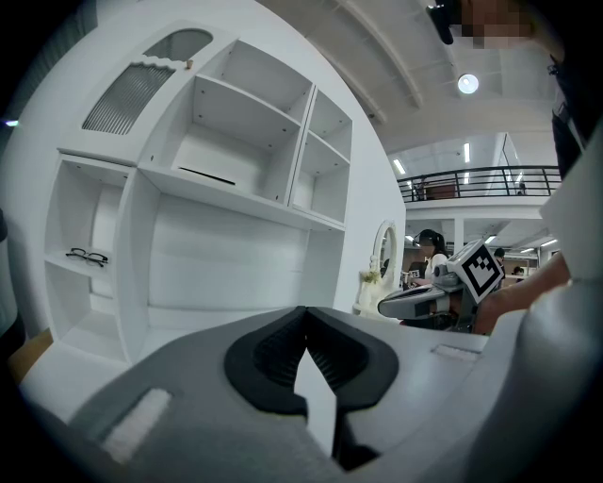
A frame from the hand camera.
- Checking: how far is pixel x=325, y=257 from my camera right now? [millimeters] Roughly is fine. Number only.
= 654
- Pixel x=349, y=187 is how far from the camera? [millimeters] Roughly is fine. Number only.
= 604
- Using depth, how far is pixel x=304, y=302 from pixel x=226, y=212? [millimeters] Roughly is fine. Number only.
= 572
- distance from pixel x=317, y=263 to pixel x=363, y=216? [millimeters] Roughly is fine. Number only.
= 699
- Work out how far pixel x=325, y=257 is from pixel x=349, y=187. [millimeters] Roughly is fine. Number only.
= 337
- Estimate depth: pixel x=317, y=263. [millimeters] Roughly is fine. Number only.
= 686
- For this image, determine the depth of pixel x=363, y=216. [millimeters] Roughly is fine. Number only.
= 1142
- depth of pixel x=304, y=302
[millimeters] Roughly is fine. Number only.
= 708
